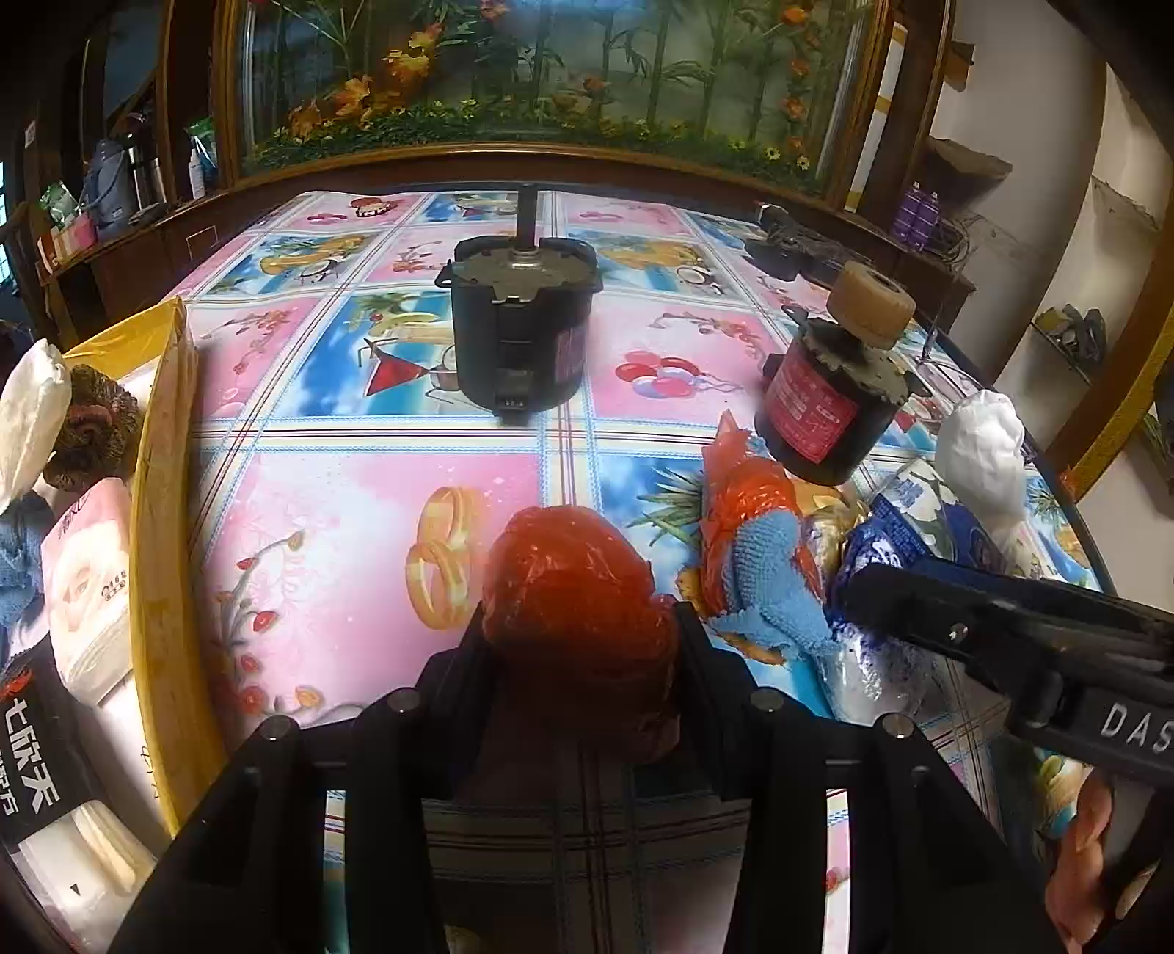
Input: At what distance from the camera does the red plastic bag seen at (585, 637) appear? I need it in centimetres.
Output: 9.5 centimeters
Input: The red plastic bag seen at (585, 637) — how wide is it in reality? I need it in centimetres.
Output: 4.4 centimeters
